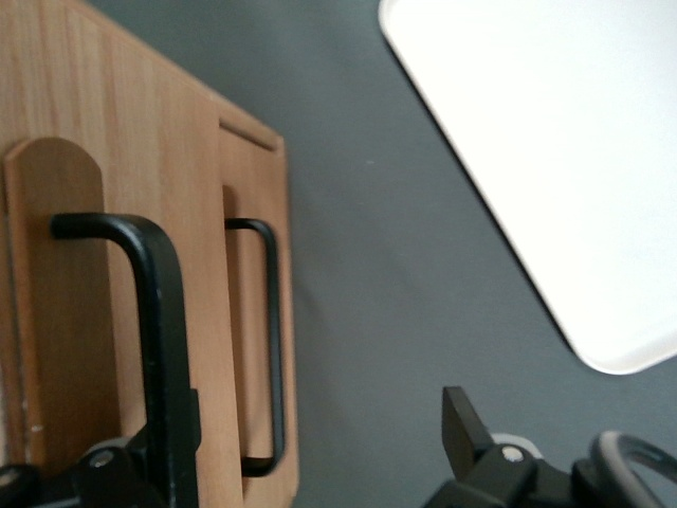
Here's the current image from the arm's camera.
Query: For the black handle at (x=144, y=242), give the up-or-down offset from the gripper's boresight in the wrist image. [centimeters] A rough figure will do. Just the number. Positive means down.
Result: -6
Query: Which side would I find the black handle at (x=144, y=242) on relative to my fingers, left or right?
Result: left
